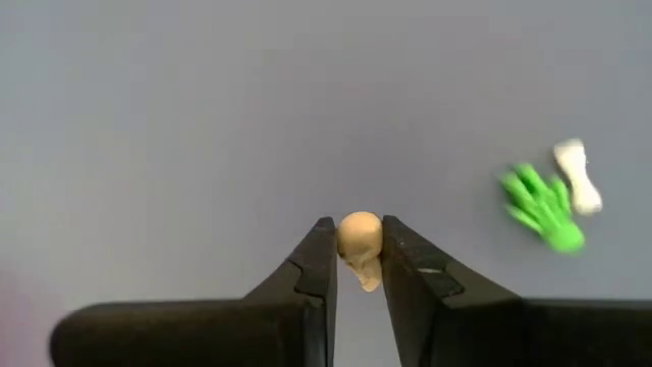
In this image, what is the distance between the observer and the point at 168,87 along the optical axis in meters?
0.12

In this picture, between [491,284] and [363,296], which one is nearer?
[491,284]

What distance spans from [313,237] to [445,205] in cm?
6.3

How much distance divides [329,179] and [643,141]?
4.62 inches

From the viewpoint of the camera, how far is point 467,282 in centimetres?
6.4

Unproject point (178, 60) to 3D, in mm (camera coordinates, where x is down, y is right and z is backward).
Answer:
(-45, -54, -122)

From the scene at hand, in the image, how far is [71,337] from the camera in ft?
0.11

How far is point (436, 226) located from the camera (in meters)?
0.13

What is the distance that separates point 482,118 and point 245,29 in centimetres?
9.3

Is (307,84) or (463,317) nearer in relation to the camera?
(463,317)

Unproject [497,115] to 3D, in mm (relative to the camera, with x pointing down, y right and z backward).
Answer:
(-24, 64, -122)

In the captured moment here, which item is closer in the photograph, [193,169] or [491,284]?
[491,284]

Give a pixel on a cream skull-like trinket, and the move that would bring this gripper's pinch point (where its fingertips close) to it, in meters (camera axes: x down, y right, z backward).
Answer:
(358, 243), offset (-0.002, -0.001, 0.019)

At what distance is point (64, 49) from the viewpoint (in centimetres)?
12.3

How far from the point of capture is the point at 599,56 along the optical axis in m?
0.12

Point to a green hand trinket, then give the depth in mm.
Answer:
(540,208), 117 mm

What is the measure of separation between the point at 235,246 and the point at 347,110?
0.07m

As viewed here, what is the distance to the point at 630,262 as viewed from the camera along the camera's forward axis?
12.9cm

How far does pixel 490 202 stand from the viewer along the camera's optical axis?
127 mm
